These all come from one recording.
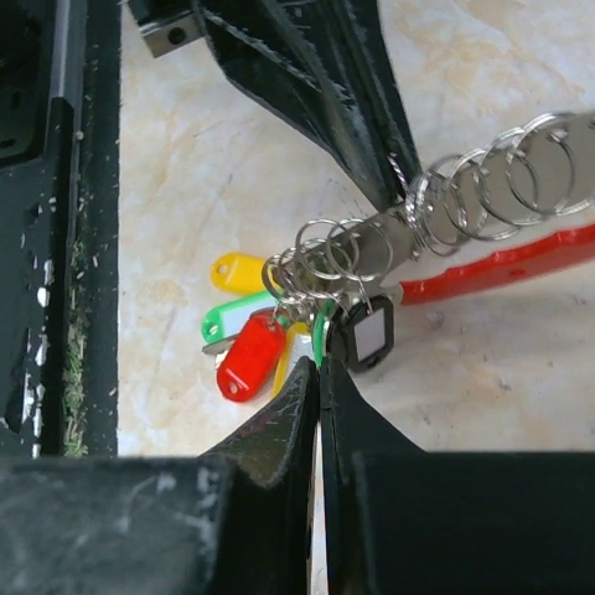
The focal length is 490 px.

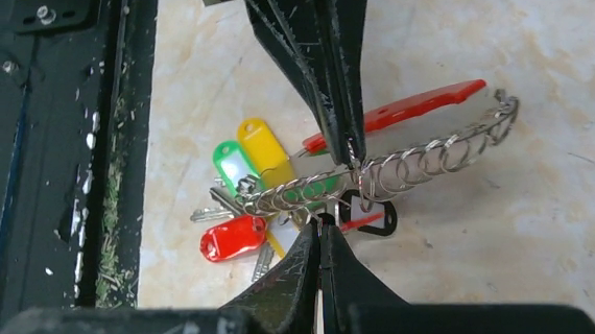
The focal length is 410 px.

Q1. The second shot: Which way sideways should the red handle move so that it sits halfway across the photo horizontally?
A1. left

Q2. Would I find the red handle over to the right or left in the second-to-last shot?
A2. right

